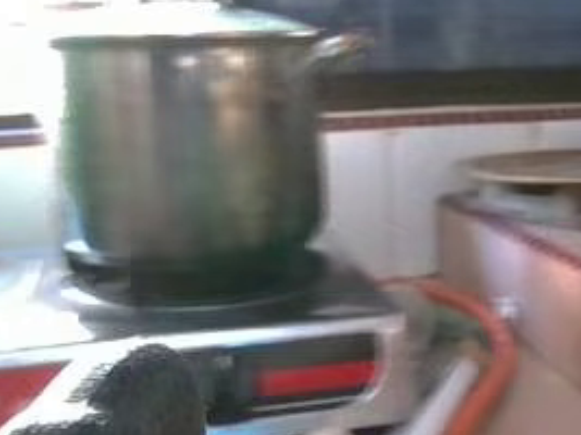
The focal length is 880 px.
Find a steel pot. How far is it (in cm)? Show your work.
Location: (144, 66)
Edges: (62, 117), (319, 161)
Span in pixels = sqrt((319 - 62)^2 + (161 - 117)^2) = 261 px
Actual span ≈ 19.2 cm
Depth = focal length * actual span / span in pixels = 880 * 19.2 / 261 = 64.7 cm
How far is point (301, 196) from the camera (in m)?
0.694
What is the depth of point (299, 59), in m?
0.657
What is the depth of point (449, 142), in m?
1.022
